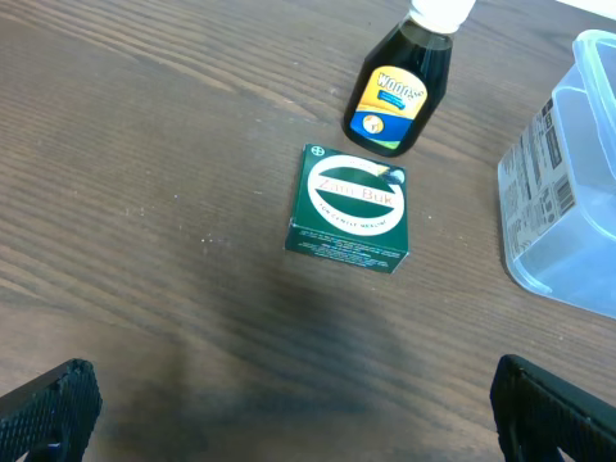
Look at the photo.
Need depth of the surface at (290, 325) from the camera.
roughly 8.3in

How far apart are the surface at (460, 311) and the surface at (358, 60) in real space, point to point?
roughly 8.7in

Which of the surface at (85, 103) or the surface at (211, 19) is the shorter distance from the camera?
the surface at (85, 103)

Which has the lower depth value, the surface at (460, 311) or the surface at (358, 60)?
the surface at (460, 311)

How far away from the viewer does the surface at (517, 171) sit?
roughly 10.7in

Depth estimate for the surface at (241, 148), please.
roughly 10.6in

Please estimate how far the surface at (211, 19) lies from the surface at (241, 148).
roughly 5.6in

